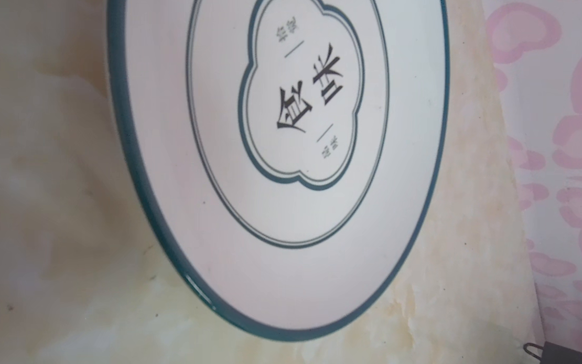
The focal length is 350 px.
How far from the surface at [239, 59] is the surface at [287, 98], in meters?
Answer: About 0.029 meters apart.
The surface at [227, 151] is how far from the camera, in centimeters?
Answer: Close to 13.5 centimeters.
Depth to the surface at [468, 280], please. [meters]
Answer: That's 0.361 meters.
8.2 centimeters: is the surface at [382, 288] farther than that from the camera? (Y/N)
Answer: Y
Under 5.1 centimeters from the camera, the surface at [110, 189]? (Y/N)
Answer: N
